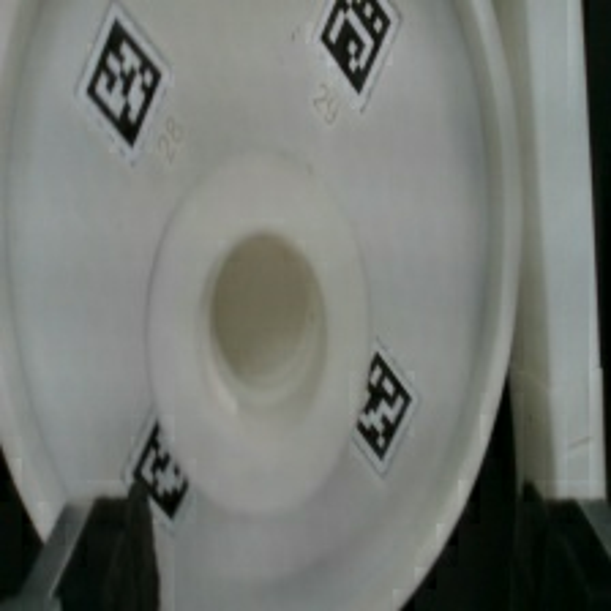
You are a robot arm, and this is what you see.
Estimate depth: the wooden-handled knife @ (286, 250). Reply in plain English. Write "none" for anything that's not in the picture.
none
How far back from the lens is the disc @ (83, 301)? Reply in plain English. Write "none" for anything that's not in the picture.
The depth is 16.8 cm.
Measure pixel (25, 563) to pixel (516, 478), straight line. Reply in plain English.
Somewhere around 21.2 cm.
